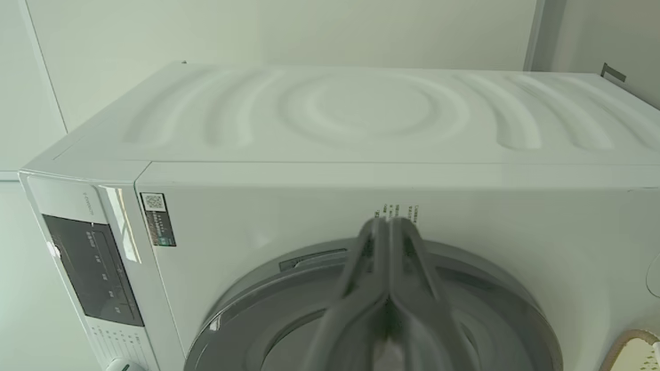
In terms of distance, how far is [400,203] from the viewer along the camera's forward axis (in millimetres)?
385

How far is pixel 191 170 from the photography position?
40.9 centimetres

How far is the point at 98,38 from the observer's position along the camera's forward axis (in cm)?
95.1

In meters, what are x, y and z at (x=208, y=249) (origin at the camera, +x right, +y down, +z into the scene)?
(-0.111, 0.060, 0.420)

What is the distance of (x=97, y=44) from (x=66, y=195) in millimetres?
676

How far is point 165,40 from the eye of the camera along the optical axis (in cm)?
95.4

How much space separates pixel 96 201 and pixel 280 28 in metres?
0.645

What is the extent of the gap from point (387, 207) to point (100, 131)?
303 mm

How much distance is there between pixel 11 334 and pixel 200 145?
130.6 cm

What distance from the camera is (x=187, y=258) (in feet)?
1.395

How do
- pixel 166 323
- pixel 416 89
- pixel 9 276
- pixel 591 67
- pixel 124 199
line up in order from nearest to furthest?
pixel 124 199 < pixel 166 323 < pixel 416 89 < pixel 591 67 < pixel 9 276

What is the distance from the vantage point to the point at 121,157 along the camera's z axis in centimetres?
42.4

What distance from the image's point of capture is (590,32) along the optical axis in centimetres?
77.9

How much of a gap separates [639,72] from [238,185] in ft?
2.106

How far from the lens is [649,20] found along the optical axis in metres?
0.615

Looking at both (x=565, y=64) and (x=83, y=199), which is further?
(x=565, y=64)

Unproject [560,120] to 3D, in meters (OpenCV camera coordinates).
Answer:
(0.272, -0.077, 0.493)

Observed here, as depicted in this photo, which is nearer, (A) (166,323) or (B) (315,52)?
(A) (166,323)

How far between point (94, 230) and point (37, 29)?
737 mm

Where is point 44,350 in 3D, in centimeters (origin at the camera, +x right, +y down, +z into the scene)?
(-86.1, 50.1, 138.3)

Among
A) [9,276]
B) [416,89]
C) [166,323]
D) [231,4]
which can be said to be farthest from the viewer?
[9,276]

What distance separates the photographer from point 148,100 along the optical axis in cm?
53.9

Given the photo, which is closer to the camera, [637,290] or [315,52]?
[637,290]
